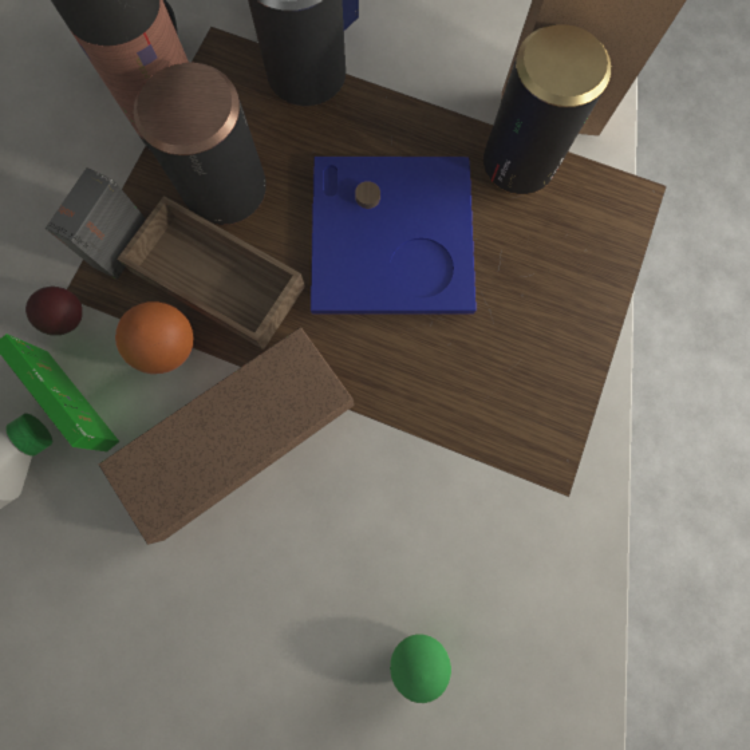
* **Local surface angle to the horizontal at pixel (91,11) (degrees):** 64
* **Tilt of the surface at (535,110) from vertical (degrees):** 0
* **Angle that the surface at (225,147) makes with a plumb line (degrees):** 1
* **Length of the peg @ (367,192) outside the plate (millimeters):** 8
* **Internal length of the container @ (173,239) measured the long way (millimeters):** 126
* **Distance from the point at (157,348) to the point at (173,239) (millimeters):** 120
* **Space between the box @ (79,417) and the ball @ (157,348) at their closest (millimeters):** 48
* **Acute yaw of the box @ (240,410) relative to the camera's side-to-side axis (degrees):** 36
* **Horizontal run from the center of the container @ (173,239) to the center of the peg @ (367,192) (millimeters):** 148
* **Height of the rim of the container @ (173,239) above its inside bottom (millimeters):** 24
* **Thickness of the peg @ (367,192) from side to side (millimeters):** 22
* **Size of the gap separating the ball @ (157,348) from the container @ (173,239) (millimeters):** 11
